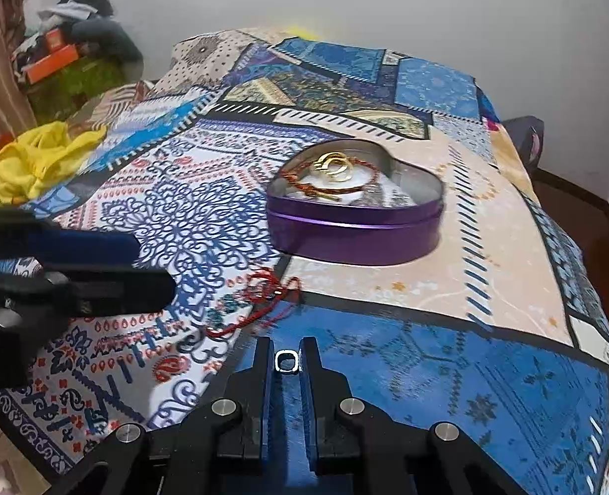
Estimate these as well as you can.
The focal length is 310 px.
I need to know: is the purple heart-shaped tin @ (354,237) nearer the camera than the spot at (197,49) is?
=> yes
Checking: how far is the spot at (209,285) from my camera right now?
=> That's 6.0 inches.
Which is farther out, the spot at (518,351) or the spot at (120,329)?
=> The spot at (120,329) lies farther out.
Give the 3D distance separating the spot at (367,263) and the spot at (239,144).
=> That's roughly 7.2 inches.
